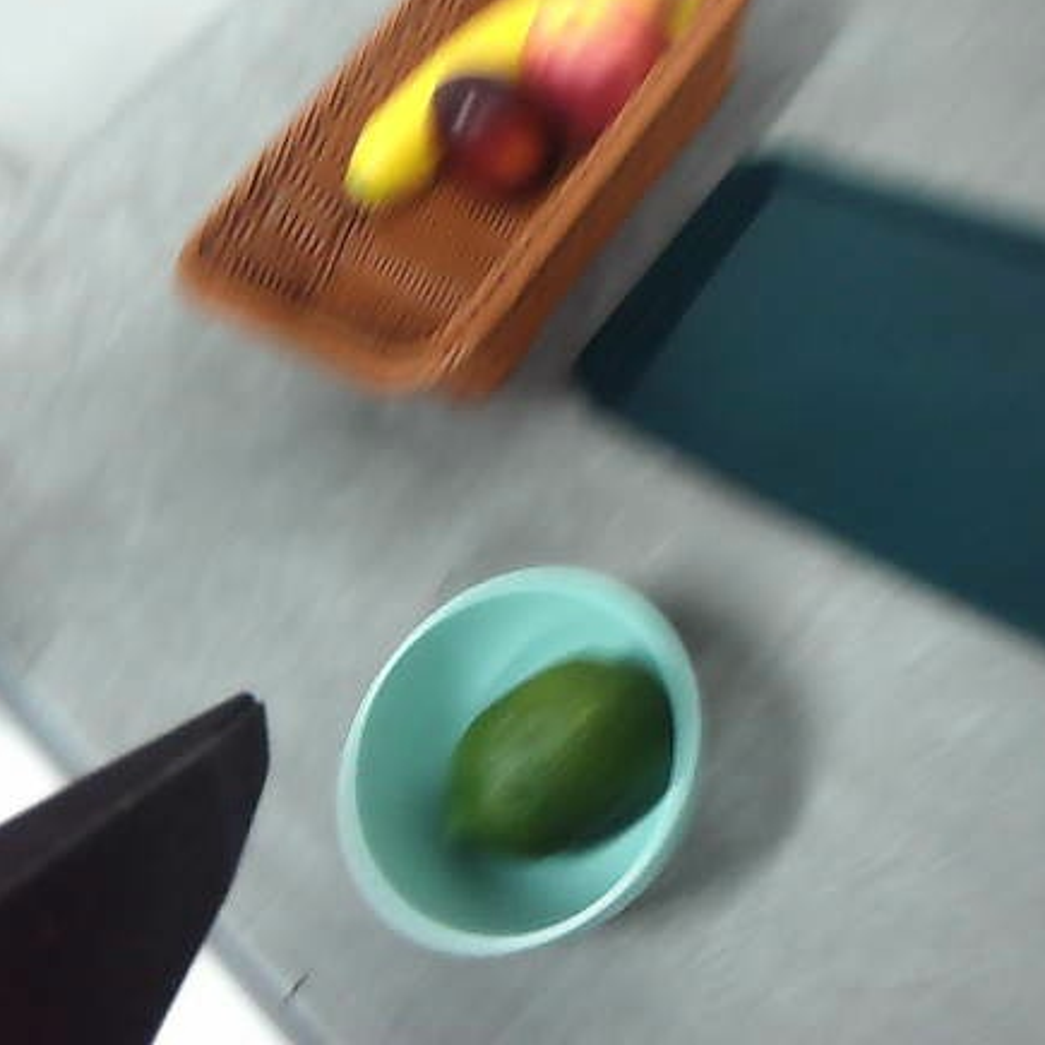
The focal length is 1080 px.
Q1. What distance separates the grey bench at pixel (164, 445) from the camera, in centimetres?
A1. 55.5 centimetres.

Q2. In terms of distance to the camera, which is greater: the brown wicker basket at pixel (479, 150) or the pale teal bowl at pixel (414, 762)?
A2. The brown wicker basket.

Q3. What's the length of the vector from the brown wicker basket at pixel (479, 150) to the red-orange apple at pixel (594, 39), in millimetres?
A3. 74 millimetres.

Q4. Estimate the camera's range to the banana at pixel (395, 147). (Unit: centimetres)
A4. 55.0 centimetres.

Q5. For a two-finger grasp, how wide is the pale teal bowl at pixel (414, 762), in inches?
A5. 4.5 inches.

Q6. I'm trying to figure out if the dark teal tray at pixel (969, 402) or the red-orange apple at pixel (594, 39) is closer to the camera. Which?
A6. The dark teal tray.

